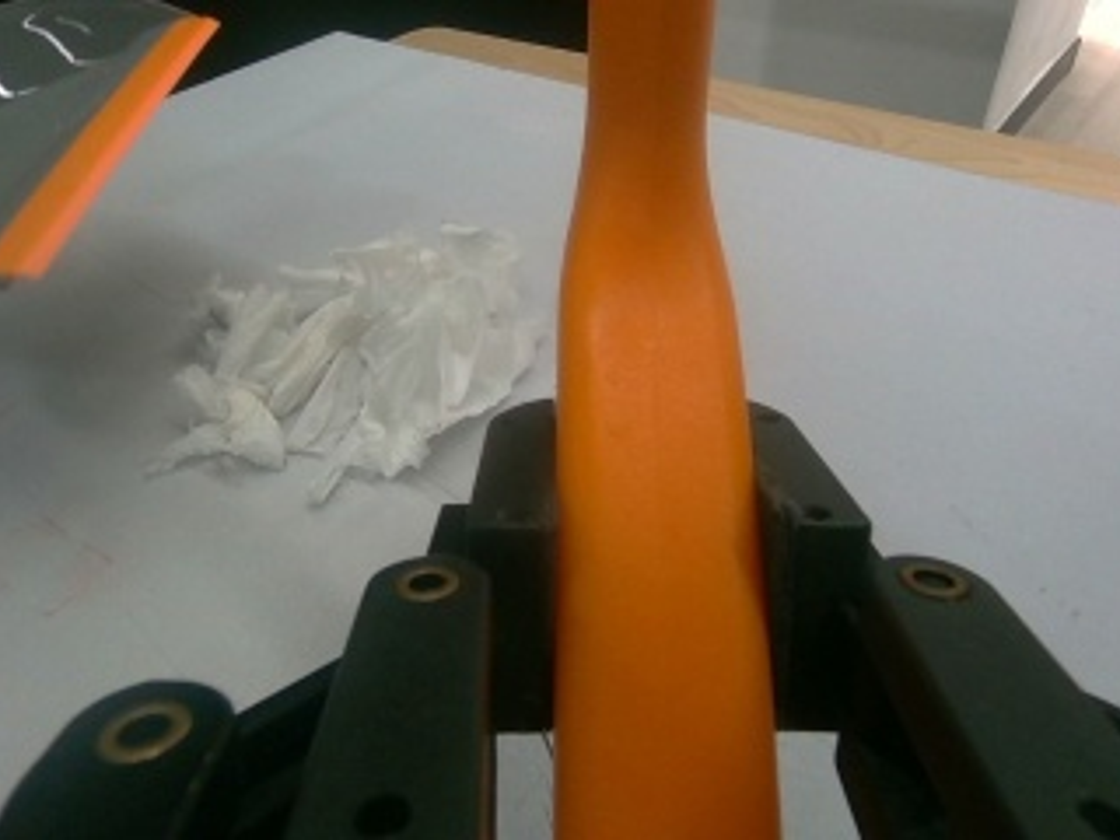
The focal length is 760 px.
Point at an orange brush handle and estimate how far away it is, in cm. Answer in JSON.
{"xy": [666, 775], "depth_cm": 7.1}
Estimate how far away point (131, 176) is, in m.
0.46
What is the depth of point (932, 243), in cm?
33.6
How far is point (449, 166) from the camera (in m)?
0.43
